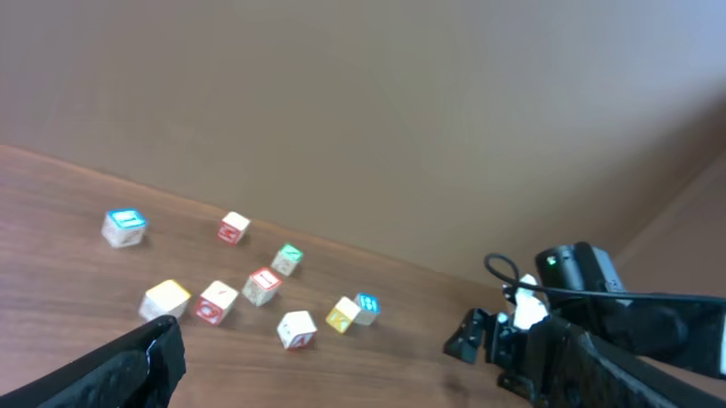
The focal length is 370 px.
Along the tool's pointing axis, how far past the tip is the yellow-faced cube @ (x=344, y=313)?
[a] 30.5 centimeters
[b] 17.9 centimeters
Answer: [a]
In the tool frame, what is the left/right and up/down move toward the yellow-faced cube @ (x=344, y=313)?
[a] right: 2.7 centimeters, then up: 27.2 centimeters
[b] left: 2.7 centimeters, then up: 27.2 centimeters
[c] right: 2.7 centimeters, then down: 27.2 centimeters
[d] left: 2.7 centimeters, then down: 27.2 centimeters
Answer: [d]
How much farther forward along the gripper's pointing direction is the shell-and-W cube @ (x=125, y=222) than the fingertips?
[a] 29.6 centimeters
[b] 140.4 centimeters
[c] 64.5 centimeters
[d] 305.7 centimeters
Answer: [a]
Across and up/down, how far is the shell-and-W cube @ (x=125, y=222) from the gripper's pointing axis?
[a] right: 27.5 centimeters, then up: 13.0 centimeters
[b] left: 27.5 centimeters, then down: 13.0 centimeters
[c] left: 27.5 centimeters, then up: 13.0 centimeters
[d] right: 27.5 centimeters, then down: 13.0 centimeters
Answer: [b]
